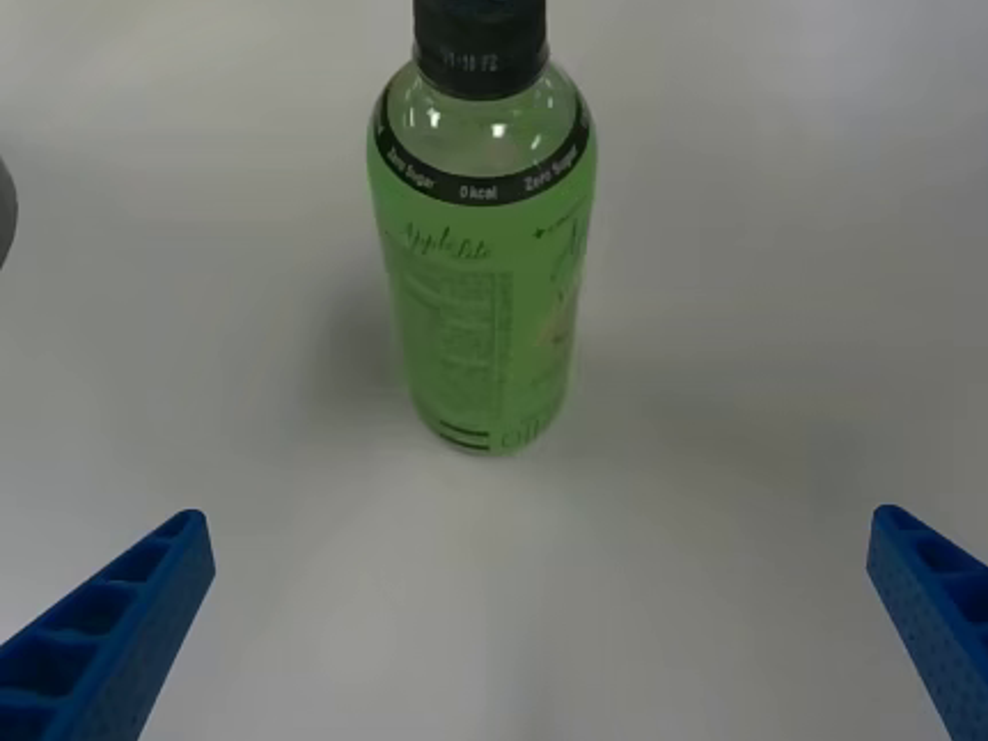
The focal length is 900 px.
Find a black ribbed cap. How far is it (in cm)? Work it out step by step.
Pixel: (471, 21)
Endpoints: (416, 21), (544, 17)
Size in the image = √((544 − 416)² + (21 − 17)²) = 128 px
Real size ≈ 2.9 cm
Distance = focal length × real size / size in the image = 900 × 2.9 / 128 = 20.4 cm
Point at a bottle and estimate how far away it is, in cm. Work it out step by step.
Pixel: (482, 177)
Endpoints: (374, 196), (592, 196)
Size in the image = 592 − 374 = 218 px
Real size ≈ 5.8 cm
Distance = focal length × real size / size in the image = 900 × 5.8 / 218 = 23.9 cm
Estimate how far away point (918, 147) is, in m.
0.452
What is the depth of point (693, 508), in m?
0.347
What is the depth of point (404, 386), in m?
0.372
